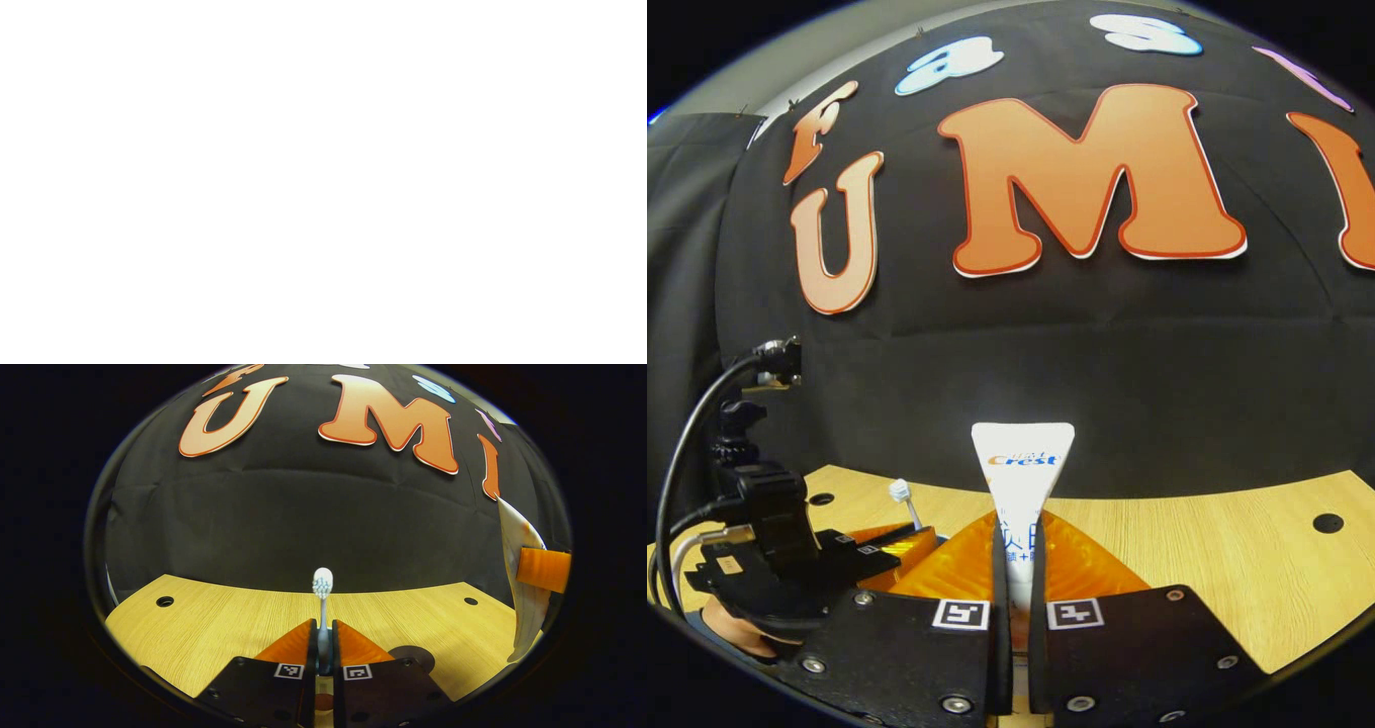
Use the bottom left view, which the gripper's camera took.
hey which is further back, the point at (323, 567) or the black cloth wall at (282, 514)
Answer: the point at (323, 567)
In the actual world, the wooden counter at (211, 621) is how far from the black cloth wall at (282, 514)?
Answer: 30.0 centimeters
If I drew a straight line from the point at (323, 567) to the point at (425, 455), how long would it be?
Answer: 41.5 centimeters
